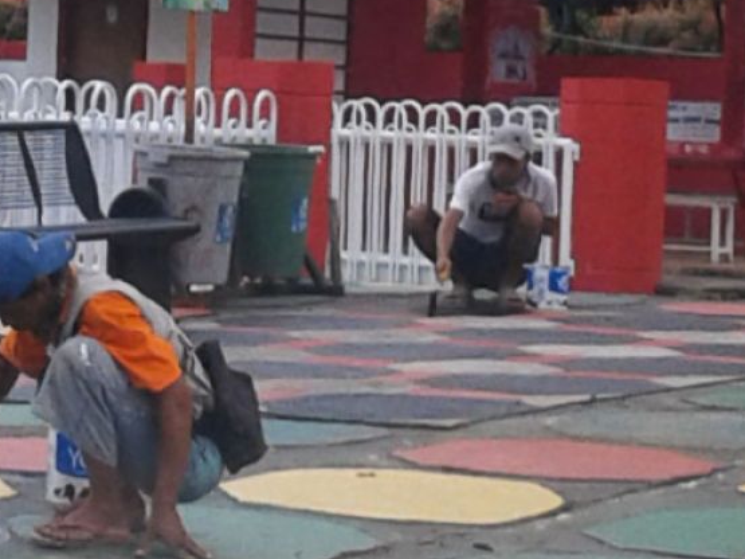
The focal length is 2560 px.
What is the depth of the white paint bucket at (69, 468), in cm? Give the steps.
Edge pixels: (60, 432), (60, 508)
Real span ≈ 23.7 cm
Span in the image = 508 - 432 = 76 px
Distance = focal length * real span / span in the image = 2560 * 23.7 / 76 = 798.3 cm
